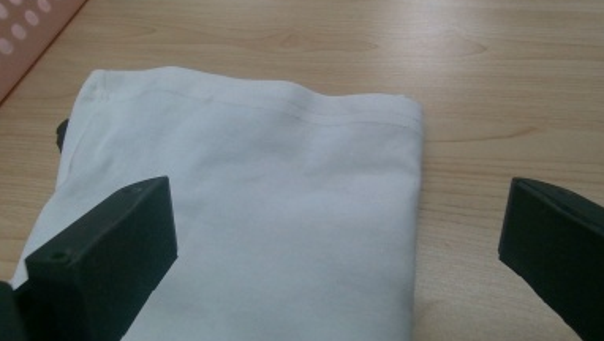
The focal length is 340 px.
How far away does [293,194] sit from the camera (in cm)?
15.3

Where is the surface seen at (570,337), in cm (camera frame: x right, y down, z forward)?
(10.3, 6.4, 13.0)

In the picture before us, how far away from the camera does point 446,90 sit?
197mm

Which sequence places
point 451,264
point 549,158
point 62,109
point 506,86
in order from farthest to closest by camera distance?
point 62,109 > point 506,86 > point 549,158 > point 451,264

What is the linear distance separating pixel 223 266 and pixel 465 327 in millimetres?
99

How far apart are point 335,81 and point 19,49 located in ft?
0.70

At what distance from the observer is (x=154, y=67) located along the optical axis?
23.3cm

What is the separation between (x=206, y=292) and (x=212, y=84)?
101 mm

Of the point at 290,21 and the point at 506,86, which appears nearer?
the point at 506,86

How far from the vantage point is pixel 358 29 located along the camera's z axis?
0.759 ft

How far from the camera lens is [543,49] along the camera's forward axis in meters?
0.21

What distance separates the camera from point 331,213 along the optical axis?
14.7cm

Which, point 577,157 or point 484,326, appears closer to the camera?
point 484,326

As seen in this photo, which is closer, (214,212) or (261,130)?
(214,212)

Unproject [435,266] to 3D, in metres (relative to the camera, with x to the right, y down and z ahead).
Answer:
(0.058, 0.041, 0.148)

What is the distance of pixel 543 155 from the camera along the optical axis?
0.17 m

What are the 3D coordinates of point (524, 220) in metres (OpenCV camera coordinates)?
(0.052, 0.012, 0.079)

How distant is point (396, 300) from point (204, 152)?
0.10m

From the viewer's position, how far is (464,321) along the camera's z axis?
0.14m

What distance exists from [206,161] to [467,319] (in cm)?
12.7

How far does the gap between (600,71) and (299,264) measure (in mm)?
205

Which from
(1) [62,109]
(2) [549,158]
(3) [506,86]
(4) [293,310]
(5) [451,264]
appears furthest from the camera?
(1) [62,109]

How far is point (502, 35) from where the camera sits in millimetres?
215
